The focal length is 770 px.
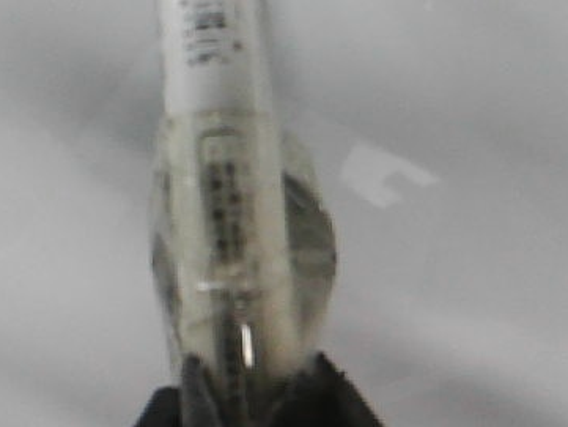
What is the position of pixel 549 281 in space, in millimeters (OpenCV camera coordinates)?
(52, 13, 155)

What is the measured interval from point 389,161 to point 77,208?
0.079m

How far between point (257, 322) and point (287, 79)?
0.203ft

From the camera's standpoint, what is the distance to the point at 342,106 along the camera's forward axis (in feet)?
0.497

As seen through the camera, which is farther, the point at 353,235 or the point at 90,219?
the point at 90,219

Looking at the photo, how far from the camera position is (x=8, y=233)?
0.204 m

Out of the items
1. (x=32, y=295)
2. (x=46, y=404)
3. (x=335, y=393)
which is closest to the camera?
(x=335, y=393)

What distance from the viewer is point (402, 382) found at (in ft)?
0.604

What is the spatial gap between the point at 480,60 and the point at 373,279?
0.055 m

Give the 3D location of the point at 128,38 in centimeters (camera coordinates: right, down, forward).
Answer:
(-3.1, -3.5, 15.3)

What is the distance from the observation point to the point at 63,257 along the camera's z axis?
0.201m

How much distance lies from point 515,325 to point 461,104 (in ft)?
0.162

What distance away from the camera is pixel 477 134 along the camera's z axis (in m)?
0.145

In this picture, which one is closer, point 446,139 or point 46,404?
point 446,139

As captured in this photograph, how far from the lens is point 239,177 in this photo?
106 millimetres

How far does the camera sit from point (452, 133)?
0.147 meters

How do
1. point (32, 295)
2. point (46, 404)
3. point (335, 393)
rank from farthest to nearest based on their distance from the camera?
point (46, 404) > point (32, 295) > point (335, 393)

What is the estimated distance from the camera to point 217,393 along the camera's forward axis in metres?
0.103

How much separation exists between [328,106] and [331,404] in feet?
0.221

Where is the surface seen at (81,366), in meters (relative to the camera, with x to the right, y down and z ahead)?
(-0.062, 0.046, 0.232)

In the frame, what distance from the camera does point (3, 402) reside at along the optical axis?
267mm

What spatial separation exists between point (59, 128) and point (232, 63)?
0.076m
